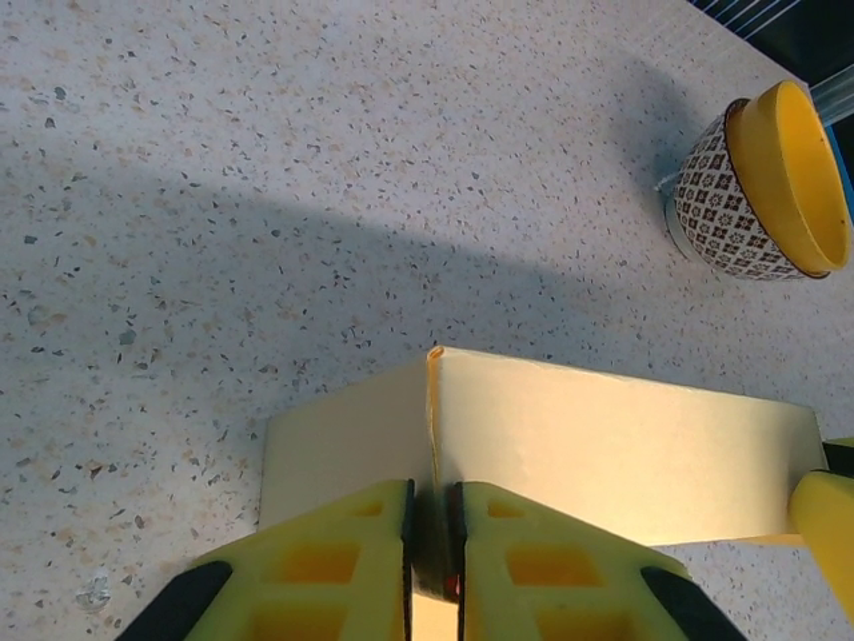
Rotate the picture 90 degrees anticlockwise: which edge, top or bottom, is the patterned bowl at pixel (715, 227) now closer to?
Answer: top
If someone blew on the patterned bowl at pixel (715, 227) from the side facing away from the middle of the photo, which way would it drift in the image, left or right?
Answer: left
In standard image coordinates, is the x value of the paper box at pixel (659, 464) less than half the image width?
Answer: no
